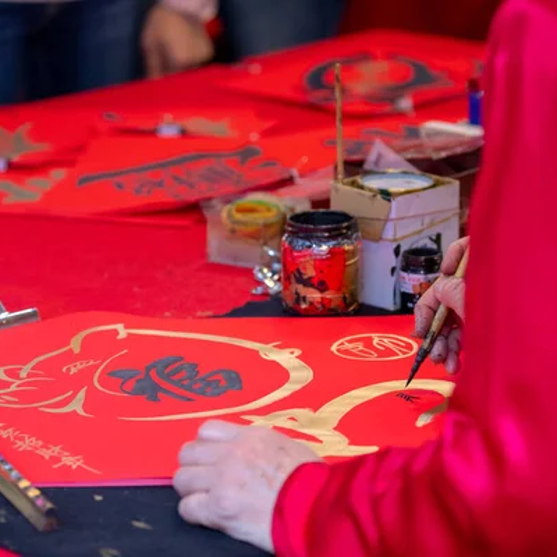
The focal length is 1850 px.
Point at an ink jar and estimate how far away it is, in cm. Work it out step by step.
Pixel: (320, 263)
Edge pixels: (319, 315), (322, 210)
Size in pixels = √((322 − 319)² + (315 − 210)²) = 105 px
True size ≈ 9.1 cm
Distance = focal length × true size ÷ size in pixels = 1850 × 9.1 ÷ 105 = 160.3 cm
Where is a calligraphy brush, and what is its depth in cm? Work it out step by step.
Pixel: (436, 325)
Edge pixels: (407, 386), (468, 247)
Size in pixels = √((468 − 407)² + (386 − 247)²) = 152 px
True size ≈ 11.6 cm
Distance = focal length × true size ÷ size in pixels = 1850 × 11.6 ÷ 152 = 141.2 cm
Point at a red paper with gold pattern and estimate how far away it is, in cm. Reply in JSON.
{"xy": [188, 383], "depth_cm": 145.3}
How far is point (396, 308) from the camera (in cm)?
164.3
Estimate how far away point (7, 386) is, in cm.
146.2
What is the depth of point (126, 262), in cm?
180.7
